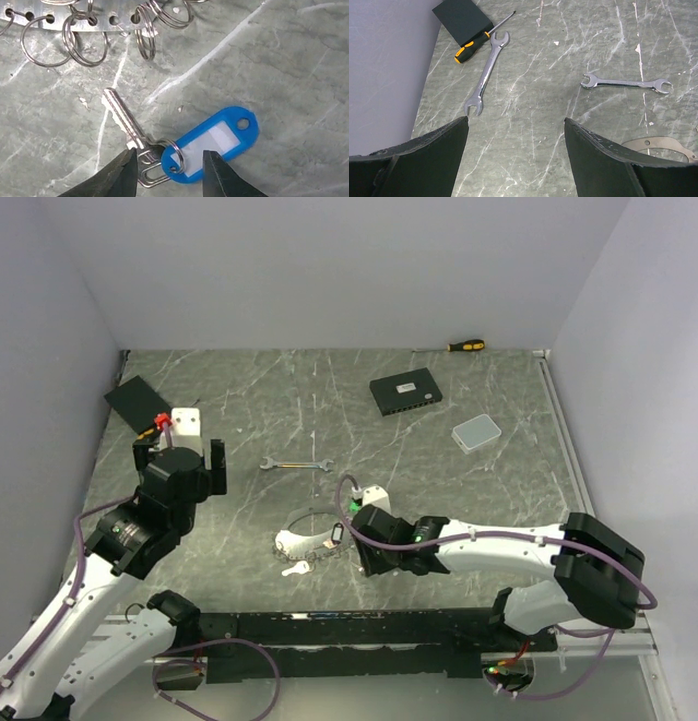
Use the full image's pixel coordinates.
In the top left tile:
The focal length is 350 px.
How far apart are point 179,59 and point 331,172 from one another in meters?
0.09

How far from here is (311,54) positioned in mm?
145

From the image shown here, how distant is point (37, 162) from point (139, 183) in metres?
0.06

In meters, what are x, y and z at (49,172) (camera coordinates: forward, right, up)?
(0.183, -0.065, -0.039)

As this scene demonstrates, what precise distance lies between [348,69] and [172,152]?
8.5 centimetres

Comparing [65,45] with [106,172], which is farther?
[65,45]

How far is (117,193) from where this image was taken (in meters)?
0.10

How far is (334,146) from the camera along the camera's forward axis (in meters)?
0.15

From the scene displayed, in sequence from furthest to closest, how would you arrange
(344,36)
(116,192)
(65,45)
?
(65,45), (344,36), (116,192)

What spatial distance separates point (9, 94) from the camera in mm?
173

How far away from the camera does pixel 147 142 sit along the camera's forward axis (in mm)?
168

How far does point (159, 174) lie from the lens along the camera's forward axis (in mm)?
172

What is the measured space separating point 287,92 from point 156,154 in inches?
2.66

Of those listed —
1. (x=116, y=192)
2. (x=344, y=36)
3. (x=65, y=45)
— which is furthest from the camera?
(x=65, y=45)

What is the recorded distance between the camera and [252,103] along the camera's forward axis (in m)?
0.15

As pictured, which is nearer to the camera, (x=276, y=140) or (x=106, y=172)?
(x=106, y=172)

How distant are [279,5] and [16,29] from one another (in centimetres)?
11.7

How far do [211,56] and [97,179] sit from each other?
0.07 metres

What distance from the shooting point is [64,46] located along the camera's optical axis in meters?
0.16

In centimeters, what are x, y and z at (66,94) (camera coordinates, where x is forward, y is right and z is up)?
(16.8, -5.1, 0.2)

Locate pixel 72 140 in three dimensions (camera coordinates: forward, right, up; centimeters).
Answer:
(17.5, -5.1, -2.1)

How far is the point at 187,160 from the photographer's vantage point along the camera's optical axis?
16.4 cm
